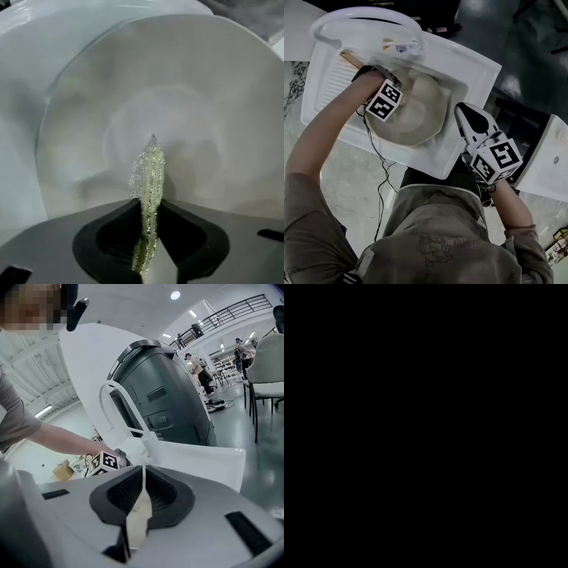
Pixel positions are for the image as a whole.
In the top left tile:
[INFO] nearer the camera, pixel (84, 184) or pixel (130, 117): pixel (84, 184)
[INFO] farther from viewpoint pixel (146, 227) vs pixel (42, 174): pixel (42, 174)
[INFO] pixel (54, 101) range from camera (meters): 0.169
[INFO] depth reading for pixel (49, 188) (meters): 0.137
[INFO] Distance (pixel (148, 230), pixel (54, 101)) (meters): 0.226
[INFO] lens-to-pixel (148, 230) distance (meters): 0.084
